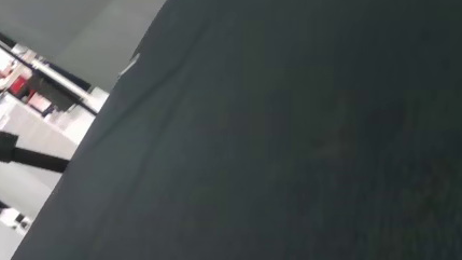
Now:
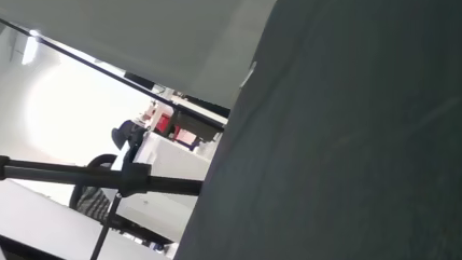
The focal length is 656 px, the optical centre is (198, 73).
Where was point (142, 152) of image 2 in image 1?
out of view
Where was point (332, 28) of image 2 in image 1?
[226, 47]
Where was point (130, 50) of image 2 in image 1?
[1, 7]
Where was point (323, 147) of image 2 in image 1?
[207, 159]
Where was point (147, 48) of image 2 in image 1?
[19, 9]
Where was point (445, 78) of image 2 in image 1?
[330, 128]
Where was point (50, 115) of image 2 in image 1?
out of view
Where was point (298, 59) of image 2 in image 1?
[187, 67]
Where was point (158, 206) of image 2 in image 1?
out of view
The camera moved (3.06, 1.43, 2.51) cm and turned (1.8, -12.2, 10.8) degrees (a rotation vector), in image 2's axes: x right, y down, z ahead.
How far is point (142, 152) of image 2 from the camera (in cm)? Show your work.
Same point in image 1: out of view, so can't triangulate
Depth: about 265.9 cm
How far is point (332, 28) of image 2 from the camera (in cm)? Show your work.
Same point in image 1: (226, 47)
Lens distortion: small
Without the rotation = (226, 47) rotated by (-1.8, 12.2, -10.8) degrees = (365, 49)
Parallax in x = 365 - 332 = 33 px
Pixels from centre = 365 - 198 = 167 px
Depth = (focal length * move right - pixels from centre * move ahead) / parallax = (656 * 3.06 - 167 * 2.51) / 33 = (2007.36 - 419.17) / 33 = 1588.19 / 33 = 48.1 cm
